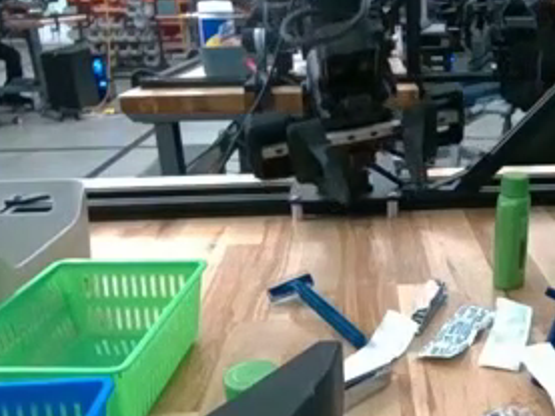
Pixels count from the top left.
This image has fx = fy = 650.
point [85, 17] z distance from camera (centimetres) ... 474.5
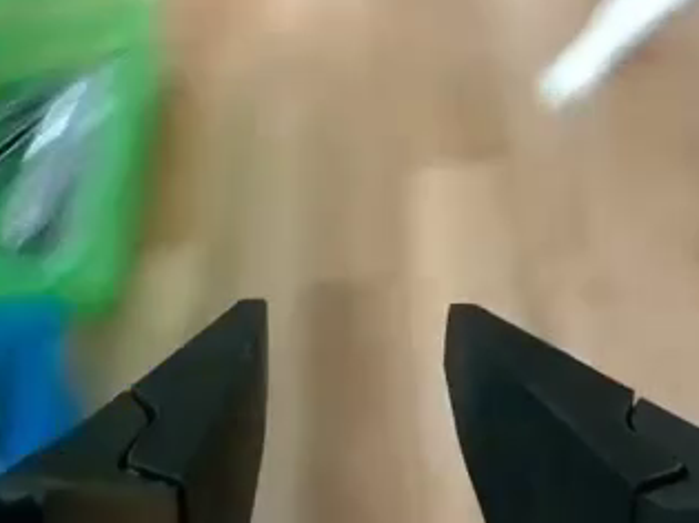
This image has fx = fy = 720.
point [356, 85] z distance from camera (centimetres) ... 31.1
